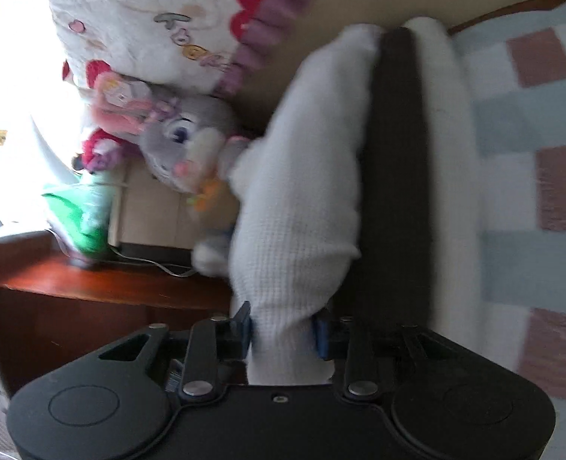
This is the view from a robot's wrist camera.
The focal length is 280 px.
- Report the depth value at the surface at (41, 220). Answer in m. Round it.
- ~0.51 m
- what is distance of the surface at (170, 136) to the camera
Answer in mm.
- ~471 mm
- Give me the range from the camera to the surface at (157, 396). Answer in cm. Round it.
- ~5 cm
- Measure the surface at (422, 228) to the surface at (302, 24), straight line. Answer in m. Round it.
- ~0.31 m
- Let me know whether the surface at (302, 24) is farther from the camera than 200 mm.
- yep
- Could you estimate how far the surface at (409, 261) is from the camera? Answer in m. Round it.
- ~0.19 m
